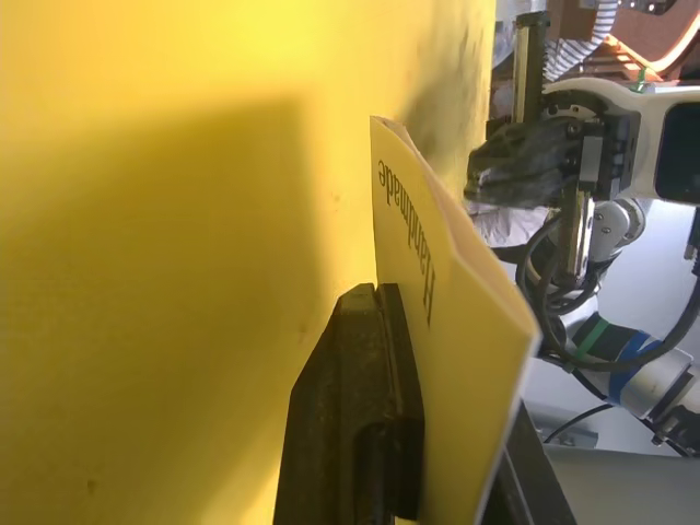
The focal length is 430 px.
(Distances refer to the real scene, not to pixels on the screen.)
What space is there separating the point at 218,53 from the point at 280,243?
0.136ft

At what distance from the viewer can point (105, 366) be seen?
0.06 metres

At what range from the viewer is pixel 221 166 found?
0.256 feet

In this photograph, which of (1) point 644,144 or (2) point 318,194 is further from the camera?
(1) point 644,144

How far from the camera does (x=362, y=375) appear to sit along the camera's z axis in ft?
0.21

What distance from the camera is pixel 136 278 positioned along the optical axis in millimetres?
64

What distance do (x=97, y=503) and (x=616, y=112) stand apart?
23.8cm

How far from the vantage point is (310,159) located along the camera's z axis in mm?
108

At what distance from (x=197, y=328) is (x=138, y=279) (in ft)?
0.05

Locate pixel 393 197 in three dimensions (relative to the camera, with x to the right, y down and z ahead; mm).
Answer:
(8, -14, 85)

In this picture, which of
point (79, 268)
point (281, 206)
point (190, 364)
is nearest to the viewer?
point (79, 268)

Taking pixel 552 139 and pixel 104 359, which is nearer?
pixel 104 359

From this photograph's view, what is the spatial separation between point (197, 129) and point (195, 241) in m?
0.02

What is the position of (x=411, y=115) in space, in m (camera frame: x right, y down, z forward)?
(0.027, -0.071, 0.197)

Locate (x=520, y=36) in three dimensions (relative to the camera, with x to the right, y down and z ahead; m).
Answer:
(0.077, -0.108, 0.197)

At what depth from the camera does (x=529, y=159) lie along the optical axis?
16.1cm

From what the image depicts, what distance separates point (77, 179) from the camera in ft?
0.17

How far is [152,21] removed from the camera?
5.9 centimetres

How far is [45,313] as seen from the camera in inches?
2.07

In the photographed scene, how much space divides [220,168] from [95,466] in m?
0.05

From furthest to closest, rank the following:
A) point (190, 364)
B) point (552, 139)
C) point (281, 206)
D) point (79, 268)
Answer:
1. point (552, 139)
2. point (281, 206)
3. point (190, 364)
4. point (79, 268)

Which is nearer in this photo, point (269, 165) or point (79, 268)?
point (79, 268)

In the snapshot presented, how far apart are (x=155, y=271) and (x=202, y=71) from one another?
0.110 ft
